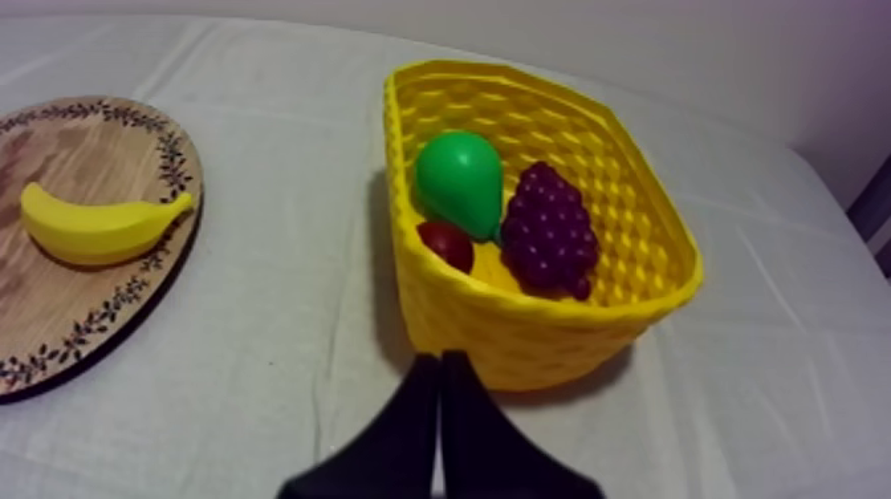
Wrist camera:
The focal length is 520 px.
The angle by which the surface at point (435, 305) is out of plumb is 10 degrees.
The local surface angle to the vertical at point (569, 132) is 9 degrees.
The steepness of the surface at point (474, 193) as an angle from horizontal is 61 degrees.
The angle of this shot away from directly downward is 44 degrees.
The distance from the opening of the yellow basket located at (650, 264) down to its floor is 102 millimeters.
